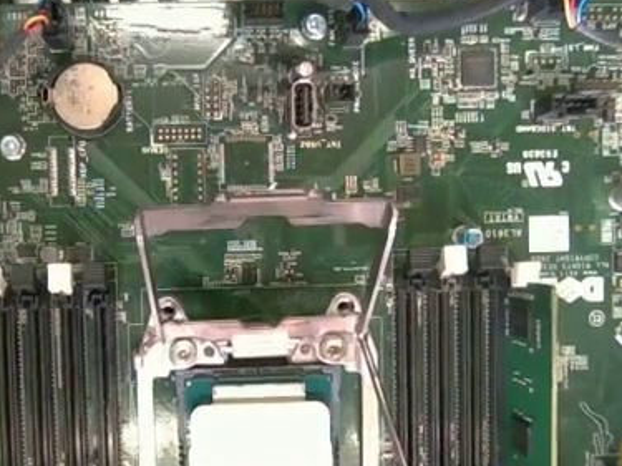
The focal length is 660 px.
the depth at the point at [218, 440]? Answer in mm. 198
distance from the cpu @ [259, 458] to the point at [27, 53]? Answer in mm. 145
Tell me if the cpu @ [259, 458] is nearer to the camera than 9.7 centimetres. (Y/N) N
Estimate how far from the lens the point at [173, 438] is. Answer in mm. 201
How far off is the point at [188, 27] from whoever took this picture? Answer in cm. 20.5
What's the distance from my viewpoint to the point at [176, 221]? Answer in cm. 20.0
